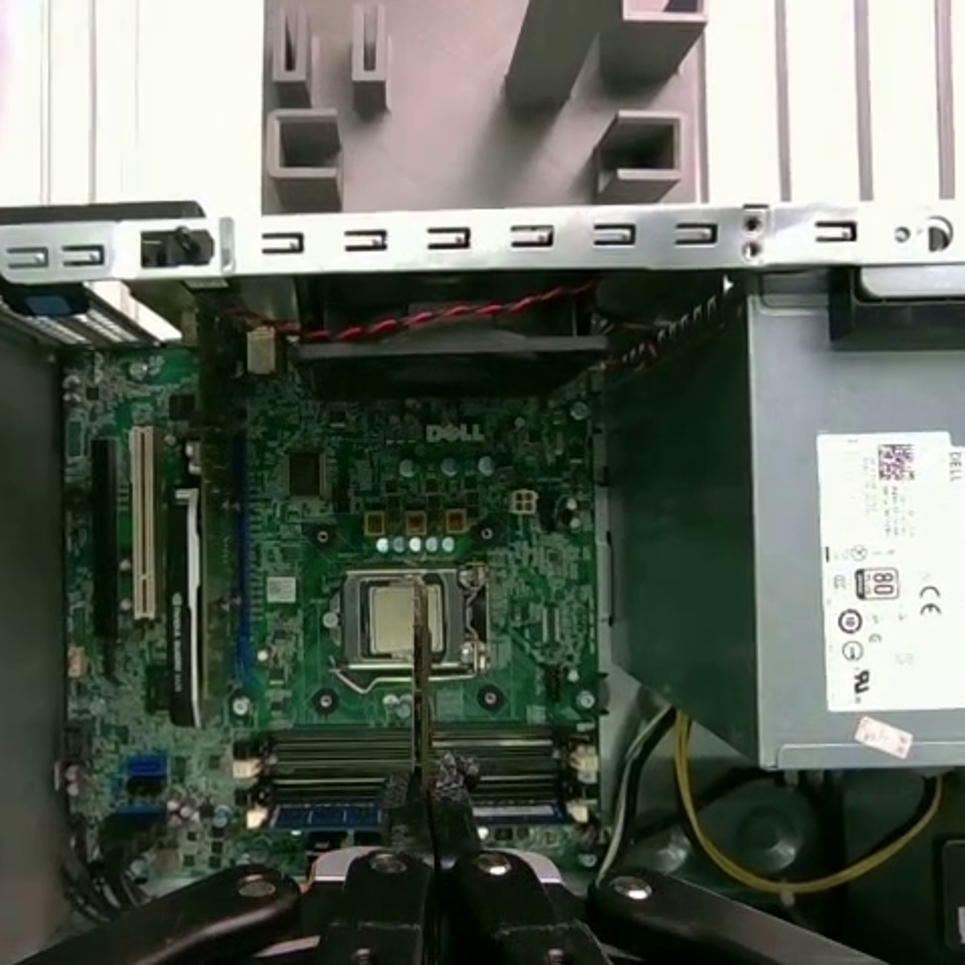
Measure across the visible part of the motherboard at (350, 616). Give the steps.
Real size ~ 24.4 cm
Edge pixels: (67, 616), (596, 616)
Size in pixels = 596 - 67 = 529 px
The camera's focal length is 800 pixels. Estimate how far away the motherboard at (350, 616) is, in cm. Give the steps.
Distance from the camera = focal length * real size / size in pixels = 800 * 24.4 / 529 = 36.9 cm
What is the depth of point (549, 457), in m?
0.368
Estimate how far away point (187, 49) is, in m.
0.385
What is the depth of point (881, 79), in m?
0.380
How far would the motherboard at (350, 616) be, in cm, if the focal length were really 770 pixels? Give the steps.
Distance from the camera = focal length * real size / size in pixels = 770 * 24.4 / 529 = 35.5 cm
